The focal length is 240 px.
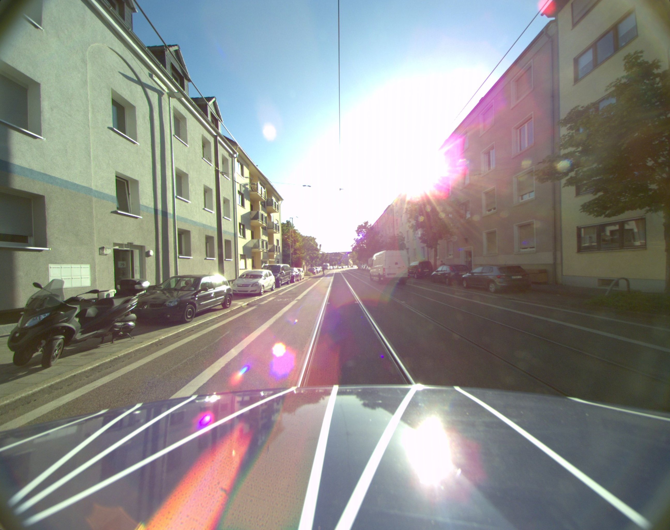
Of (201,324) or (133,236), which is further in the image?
(133,236)

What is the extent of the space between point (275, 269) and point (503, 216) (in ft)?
56.7

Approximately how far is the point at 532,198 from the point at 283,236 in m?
36.1

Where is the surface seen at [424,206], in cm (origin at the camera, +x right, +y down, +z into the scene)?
(824, -563, 2188)

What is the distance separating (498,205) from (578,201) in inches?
226

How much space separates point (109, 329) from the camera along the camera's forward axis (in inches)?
196

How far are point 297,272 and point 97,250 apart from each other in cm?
1753

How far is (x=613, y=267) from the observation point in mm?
9992

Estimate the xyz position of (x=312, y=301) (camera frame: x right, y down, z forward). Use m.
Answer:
(-1.17, 1.65, 11.48)

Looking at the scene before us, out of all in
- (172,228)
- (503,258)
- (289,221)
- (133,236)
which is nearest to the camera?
(133,236)

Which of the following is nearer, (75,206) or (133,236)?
(75,206)

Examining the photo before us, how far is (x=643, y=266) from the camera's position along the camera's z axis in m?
8.98

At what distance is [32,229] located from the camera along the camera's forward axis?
21.2ft

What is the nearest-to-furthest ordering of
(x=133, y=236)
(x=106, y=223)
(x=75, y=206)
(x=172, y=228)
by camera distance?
(x=75, y=206), (x=106, y=223), (x=133, y=236), (x=172, y=228)

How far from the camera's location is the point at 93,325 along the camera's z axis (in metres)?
4.72

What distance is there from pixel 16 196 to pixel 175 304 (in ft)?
15.4

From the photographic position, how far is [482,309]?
815cm

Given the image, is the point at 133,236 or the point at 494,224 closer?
the point at 133,236

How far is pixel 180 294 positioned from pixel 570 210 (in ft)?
57.6

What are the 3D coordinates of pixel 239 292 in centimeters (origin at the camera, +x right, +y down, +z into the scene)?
(-532, 134, 1296)

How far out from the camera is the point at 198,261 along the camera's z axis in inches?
538

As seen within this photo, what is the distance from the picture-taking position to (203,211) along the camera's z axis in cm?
1439

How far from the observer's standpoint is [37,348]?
3.97 meters
